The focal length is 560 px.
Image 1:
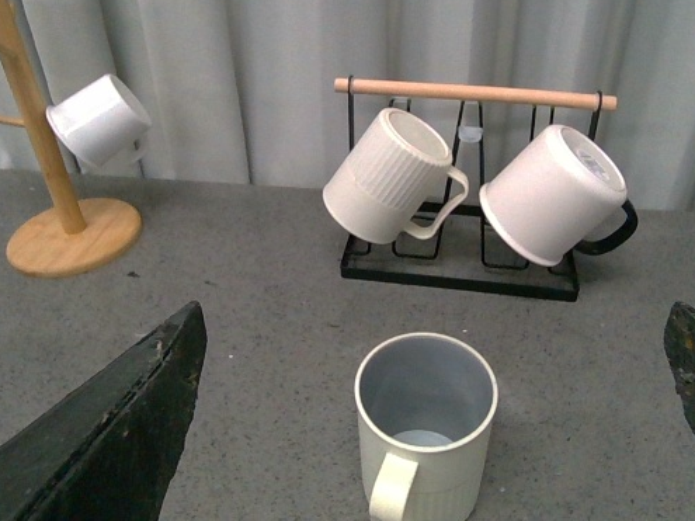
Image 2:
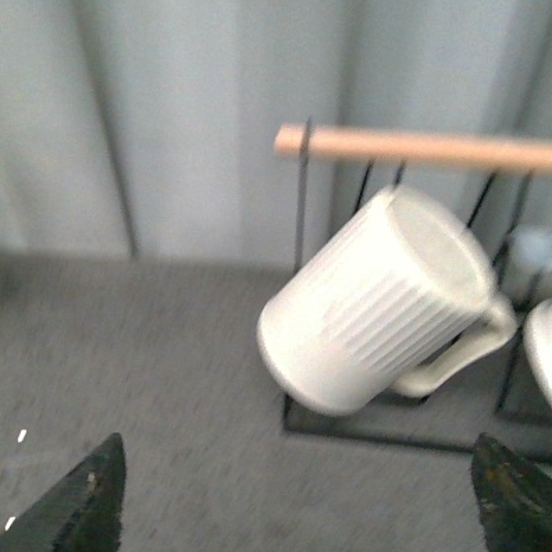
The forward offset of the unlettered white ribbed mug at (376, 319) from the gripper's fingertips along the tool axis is 14.4 cm.
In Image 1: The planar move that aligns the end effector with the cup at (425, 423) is 2.5 cm right and 27.3 cm down.
